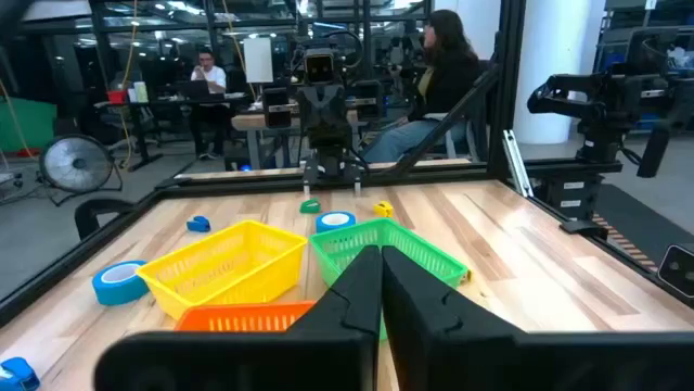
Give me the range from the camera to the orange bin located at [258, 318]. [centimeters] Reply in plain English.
Seen from the camera, the orange bin located at [258, 318] lies at a depth of 29.6 cm.
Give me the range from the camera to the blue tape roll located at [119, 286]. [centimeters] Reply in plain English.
Seen from the camera, the blue tape roll located at [119, 286] lies at a depth of 39.8 cm.
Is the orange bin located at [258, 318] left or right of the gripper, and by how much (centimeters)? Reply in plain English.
The horizontal offset in the image from the tool tip to the orange bin located at [258, 318] is 8.7 cm to the left.
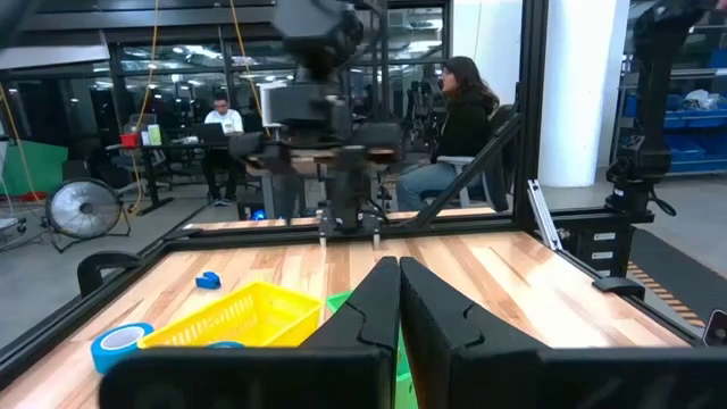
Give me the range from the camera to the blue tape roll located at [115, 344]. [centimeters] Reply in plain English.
Seen from the camera, the blue tape roll located at [115, 344] lies at a depth of 39.9 cm.
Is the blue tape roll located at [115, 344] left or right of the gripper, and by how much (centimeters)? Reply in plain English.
The horizontal offset in the image from the tool tip to the blue tape roll located at [115, 344] is 28.6 cm to the left.
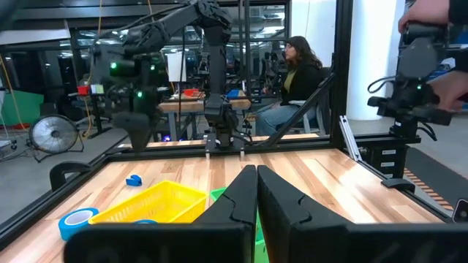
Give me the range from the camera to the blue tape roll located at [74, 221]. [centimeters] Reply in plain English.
Seen from the camera, the blue tape roll located at [74, 221] lies at a depth of 39.9 cm.
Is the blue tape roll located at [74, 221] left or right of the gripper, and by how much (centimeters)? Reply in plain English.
The horizontal offset in the image from the tool tip to the blue tape roll located at [74, 221] is 28.6 cm to the left.
